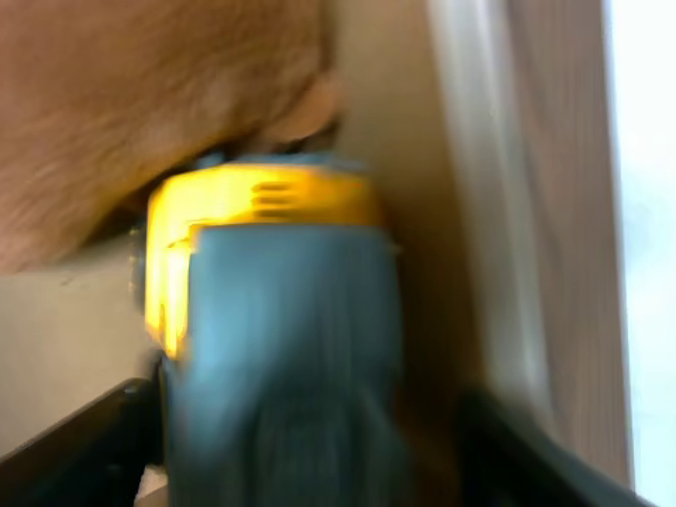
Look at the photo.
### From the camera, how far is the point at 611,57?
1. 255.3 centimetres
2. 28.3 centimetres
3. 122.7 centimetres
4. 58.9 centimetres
2

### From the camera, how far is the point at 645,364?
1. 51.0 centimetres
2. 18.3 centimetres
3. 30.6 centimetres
3

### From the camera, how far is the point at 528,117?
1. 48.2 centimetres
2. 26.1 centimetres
2

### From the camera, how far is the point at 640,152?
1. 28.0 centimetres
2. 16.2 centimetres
1

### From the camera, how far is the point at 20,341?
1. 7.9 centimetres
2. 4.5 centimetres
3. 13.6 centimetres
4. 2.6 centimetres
3

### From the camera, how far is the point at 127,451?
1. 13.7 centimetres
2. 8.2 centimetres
2

